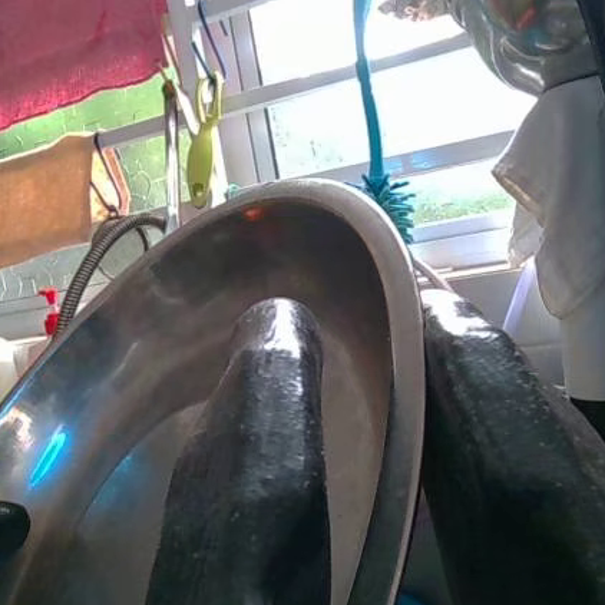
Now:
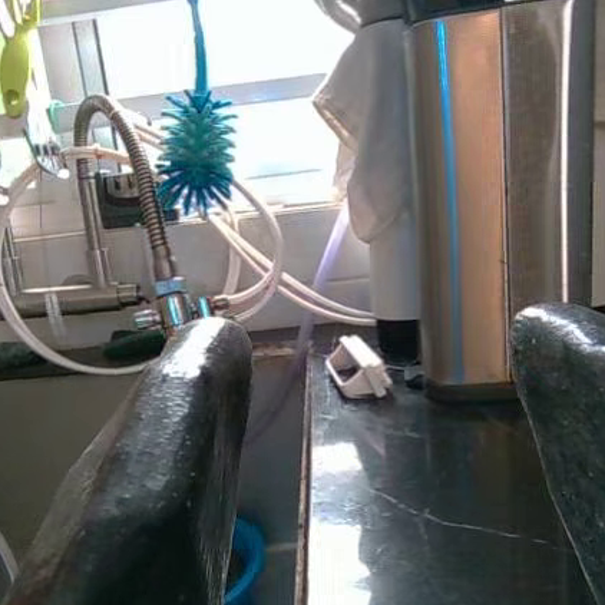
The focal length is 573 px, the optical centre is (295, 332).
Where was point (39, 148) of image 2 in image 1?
hidden
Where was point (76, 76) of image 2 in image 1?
[250, 161]
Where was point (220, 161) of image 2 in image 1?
hidden
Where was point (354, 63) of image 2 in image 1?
[539, 129]
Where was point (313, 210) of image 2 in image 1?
[488, 274]
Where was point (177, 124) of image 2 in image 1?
hidden
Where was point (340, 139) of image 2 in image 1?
[520, 203]
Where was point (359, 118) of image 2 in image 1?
[546, 185]
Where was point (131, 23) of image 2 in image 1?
[299, 105]
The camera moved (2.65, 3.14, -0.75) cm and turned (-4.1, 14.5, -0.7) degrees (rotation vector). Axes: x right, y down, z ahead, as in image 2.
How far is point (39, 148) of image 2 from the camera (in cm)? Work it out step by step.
Match in image 1: hidden, so can't triangulate
Depth ≈ 53.2 cm
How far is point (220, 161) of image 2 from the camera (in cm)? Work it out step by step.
Match in image 1: hidden, so can't triangulate
Depth ≈ 41.1 cm
